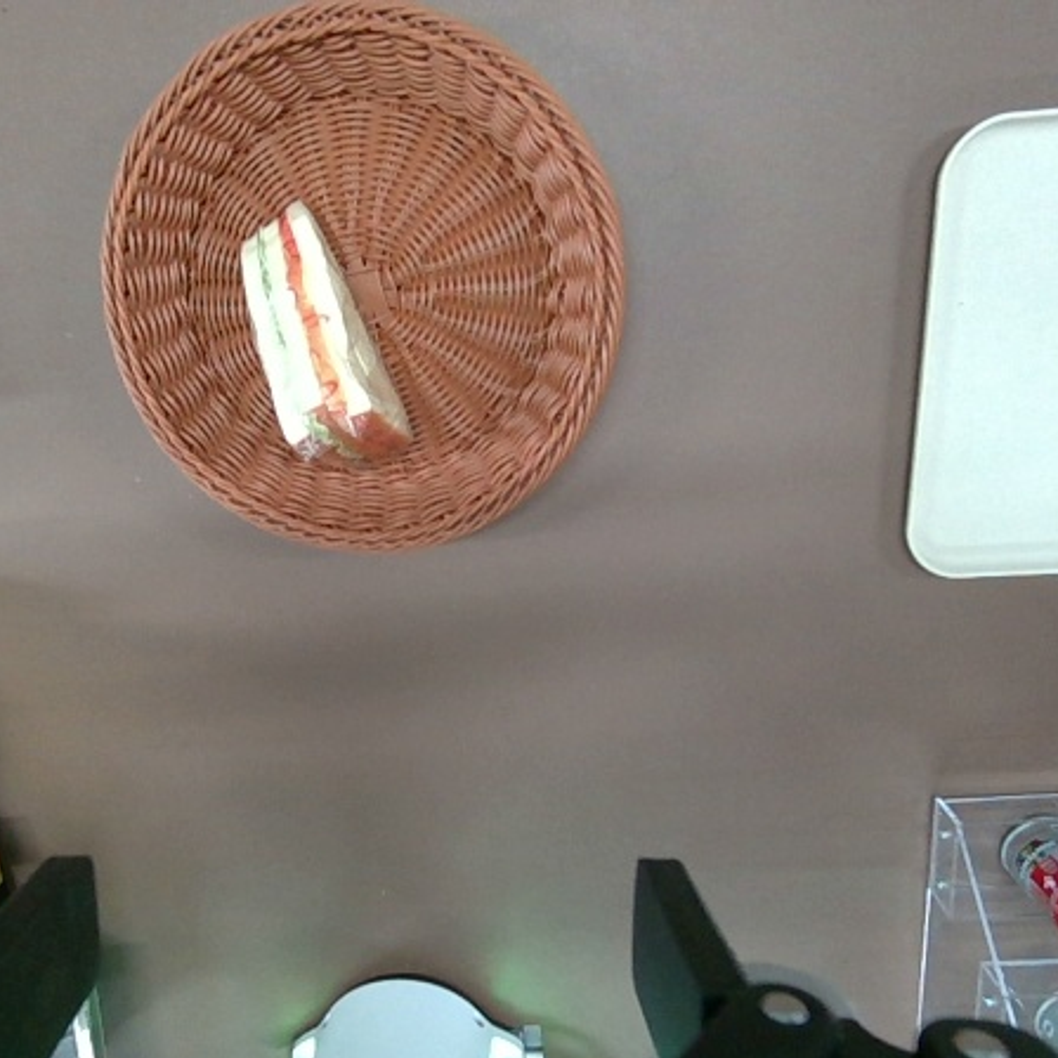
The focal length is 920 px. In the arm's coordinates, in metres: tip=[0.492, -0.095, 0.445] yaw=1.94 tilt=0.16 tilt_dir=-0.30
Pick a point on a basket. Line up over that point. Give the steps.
Basket: pixel (187, 426)
Where the gripper would land: (483, 470)
Gap right in the picture ≈ -0.178 m
Gap up in the picture ≈ 0.028 m
Picture right, in the arm's axes = (cos(yaw), sin(yaw)) = (cos(1.94), sin(1.94)) = (-0.361, 0.933)
Picture up, in the arm's axes = (-sin(yaw), cos(yaw)) = (-0.933, -0.361)
Move = gap right × picture right + gap up × picture up = -0.178 × (-0.361, 0.933) + 0.028 × (-0.933, -0.361) = (0.038, -0.176) m
New position = tip + move = (0.492, -0.095) + (0.038, -0.176) = (0.530, -0.271) m
Length of the move = √(0.038² + (-0.176)²) = 0.180 m
Already lined up (within 0.02 m)? 0.180 ≥ 0.02, so no
